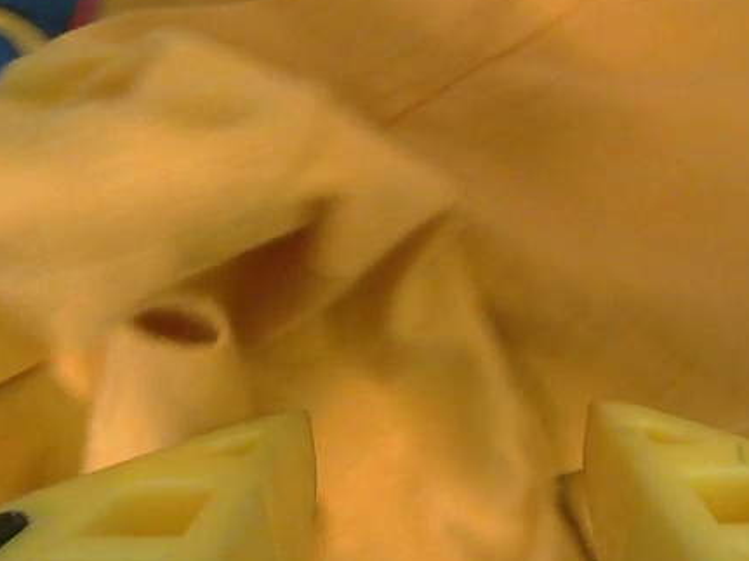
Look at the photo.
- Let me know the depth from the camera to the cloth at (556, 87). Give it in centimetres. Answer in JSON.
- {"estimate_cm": 17.2}
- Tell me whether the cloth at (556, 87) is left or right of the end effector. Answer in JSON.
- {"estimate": "right"}
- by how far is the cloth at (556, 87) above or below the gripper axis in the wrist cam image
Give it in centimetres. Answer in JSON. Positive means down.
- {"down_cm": -2.0}
